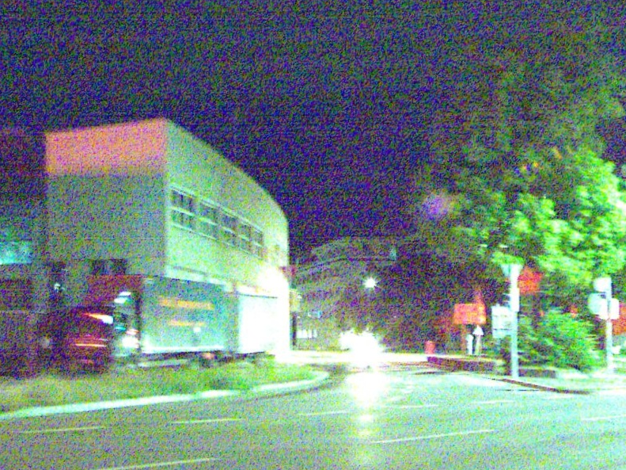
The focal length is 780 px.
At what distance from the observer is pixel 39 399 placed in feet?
46.6

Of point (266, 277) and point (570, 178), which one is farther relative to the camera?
point (266, 277)

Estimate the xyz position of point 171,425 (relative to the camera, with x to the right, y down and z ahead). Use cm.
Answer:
(-222, 287, 1195)

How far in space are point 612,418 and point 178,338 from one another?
63.1 feet

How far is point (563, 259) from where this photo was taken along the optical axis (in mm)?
33321

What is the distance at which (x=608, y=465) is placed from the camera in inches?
377

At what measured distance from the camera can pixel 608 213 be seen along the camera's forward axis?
33942mm

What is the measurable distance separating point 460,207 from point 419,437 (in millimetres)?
25951

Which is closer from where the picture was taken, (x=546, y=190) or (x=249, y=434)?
(x=249, y=434)

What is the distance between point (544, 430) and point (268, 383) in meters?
12.1

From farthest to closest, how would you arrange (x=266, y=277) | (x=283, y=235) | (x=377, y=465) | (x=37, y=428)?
(x=283, y=235)
(x=266, y=277)
(x=37, y=428)
(x=377, y=465)

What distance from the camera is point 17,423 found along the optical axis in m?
11.5

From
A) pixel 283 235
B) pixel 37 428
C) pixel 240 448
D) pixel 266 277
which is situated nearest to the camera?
pixel 240 448

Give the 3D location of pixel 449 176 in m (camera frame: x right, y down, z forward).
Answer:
(6.10, -2.49, 38.53)

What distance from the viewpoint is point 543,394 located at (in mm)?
20908

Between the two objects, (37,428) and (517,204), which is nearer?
(37,428)

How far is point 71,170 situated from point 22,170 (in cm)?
316

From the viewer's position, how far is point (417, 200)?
3959 centimetres

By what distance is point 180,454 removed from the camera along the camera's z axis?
909 centimetres

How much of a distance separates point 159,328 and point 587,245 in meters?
17.4

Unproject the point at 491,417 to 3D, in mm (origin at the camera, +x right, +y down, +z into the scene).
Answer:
(3160, 3190, 14690)

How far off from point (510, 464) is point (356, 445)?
2.01 metres

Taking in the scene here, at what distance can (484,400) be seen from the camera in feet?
60.8
